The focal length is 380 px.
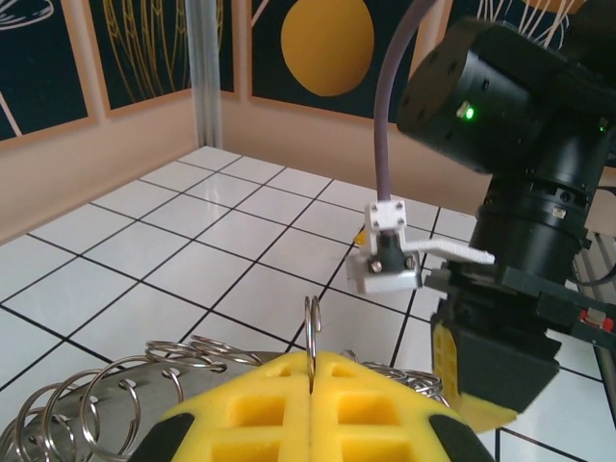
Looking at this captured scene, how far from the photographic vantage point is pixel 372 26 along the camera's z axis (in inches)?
24.92

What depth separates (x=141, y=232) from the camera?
532 mm

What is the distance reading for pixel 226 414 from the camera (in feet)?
0.221

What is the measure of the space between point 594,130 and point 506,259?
8.5 cm

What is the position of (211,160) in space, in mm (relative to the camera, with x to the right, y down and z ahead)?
(-189, -145, 758)

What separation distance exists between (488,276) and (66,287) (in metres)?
0.439

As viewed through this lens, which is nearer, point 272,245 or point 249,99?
point 272,245

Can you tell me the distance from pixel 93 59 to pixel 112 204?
22.0cm

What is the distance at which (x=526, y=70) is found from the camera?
0.190m

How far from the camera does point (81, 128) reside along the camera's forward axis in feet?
1.913

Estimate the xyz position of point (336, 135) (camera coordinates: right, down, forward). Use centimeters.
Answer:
(5.9, -19.2, 74.6)

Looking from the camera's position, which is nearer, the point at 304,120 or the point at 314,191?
the point at 314,191

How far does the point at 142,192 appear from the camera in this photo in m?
0.628

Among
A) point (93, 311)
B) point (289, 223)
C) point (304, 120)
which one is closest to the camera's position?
point (93, 311)

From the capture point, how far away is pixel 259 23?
0.709 meters

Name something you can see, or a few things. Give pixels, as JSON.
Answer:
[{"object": "keyring", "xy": [311, 329]}]

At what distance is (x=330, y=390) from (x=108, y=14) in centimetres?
68.8

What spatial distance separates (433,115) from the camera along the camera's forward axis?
19.5 centimetres
